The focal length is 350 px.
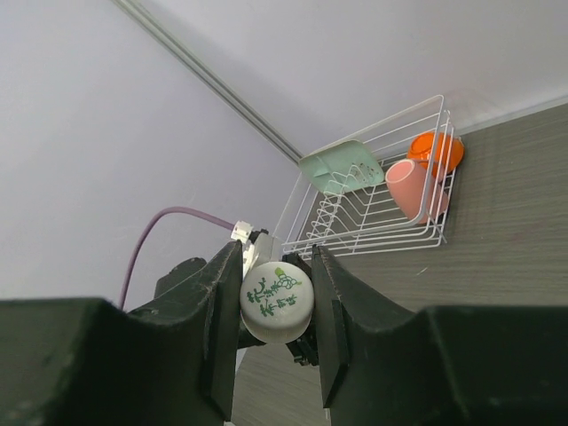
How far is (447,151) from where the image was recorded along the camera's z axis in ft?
2.161

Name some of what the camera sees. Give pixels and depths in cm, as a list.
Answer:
- rack [373,217]: 77.2 cm
- white cap [277,303]: 12.8 cm

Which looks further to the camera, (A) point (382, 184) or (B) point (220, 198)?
(B) point (220, 198)

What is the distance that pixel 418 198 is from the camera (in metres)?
0.596

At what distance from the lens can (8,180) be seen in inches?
26.62

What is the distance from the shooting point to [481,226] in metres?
0.572

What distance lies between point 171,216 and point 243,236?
55.5 cm

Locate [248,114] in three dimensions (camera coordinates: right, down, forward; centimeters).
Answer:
(-10.5, -28.5, 100.6)

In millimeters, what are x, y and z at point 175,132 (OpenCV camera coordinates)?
(-282, -205, 889)

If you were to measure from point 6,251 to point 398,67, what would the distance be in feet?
2.806

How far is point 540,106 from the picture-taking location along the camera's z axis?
2.054ft

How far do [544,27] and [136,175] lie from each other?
2.744 ft

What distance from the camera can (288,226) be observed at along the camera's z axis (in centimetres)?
106.5

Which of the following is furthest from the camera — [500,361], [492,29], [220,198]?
[220,198]

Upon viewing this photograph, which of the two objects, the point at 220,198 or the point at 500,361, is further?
the point at 220,198

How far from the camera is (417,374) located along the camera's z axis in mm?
44

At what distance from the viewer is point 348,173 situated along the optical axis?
853 mm

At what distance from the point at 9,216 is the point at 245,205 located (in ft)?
1.745
